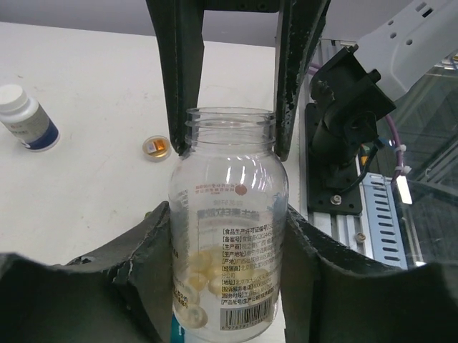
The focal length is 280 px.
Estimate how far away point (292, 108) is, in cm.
10.4
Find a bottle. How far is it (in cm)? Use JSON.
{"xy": [227, 189], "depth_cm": 10.0}
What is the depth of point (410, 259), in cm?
33.2
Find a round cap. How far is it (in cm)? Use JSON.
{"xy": [13, 96], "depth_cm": 34.4}
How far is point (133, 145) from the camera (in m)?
0.416
